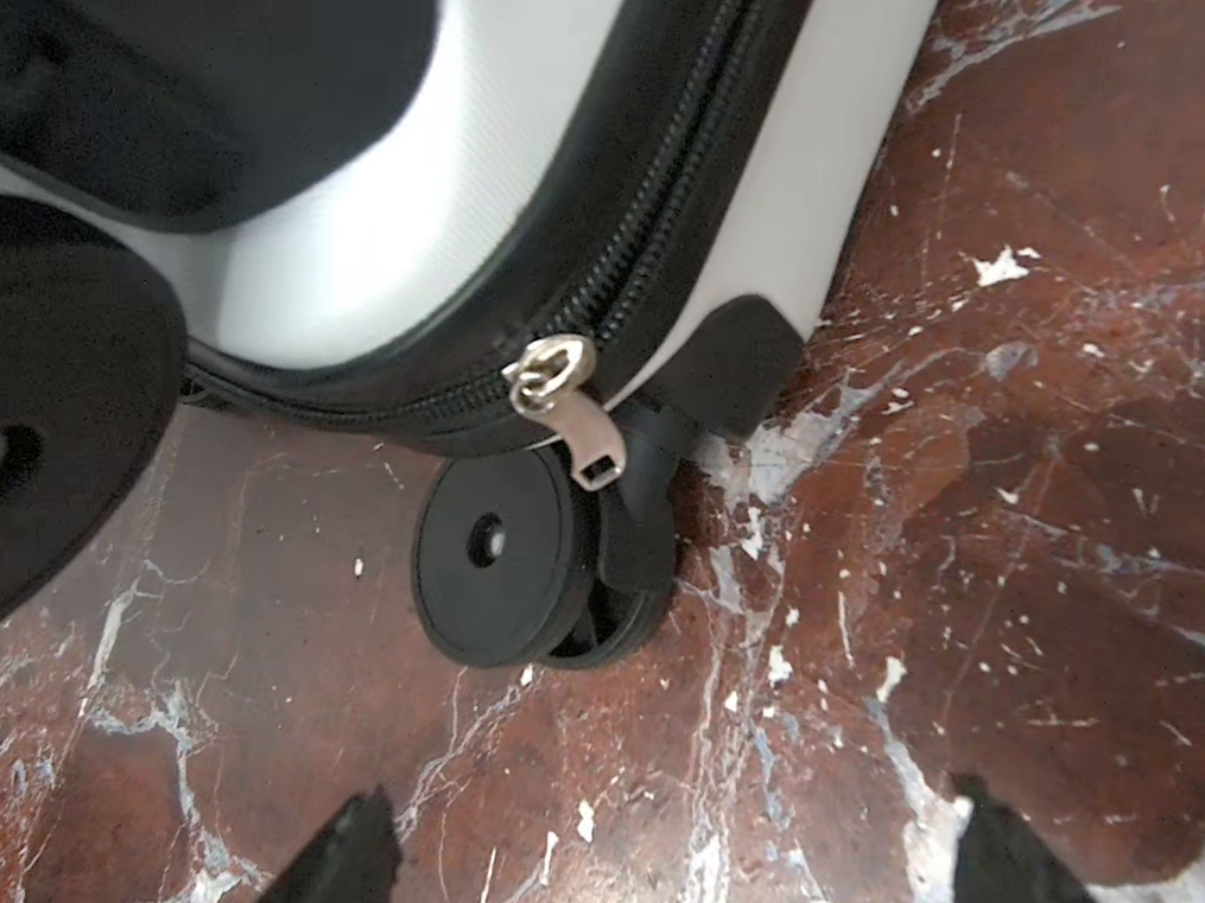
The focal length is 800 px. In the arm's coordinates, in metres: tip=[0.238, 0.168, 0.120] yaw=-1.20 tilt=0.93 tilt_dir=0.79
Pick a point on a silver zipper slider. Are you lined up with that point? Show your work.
Silver zipper slider: pixel (552, 366)
Spot straight below the gripper: (881, 761)
Gap right in the image ≈ -0.023 m
Gap up in the image ≈ 0.063 m
Image right, in the arm's axes = (cos(yaw), sin(yaw)) = (cos(-1.20), sin(-1.20)) = (0.362, -0.932)
Image up, in the arm's axes = (-sin(yaw), cos(yaw)) = (0.932, 0.362)
Move = gap right × image right + gap up × image up = -0.023 × (0.362, -0.932) + 0.063 × (0.932, 0.362) = (0.050, 0.044) m
New position = tip + move = (0.238, 0.168) + (0.050, 0.044) = (0.288, 0.212) m
Length of the move = √(0.050² + 0.044²) = 0.067 m
Lined up (within 0.02 m)? 0.067 ≥ 0.02, so no
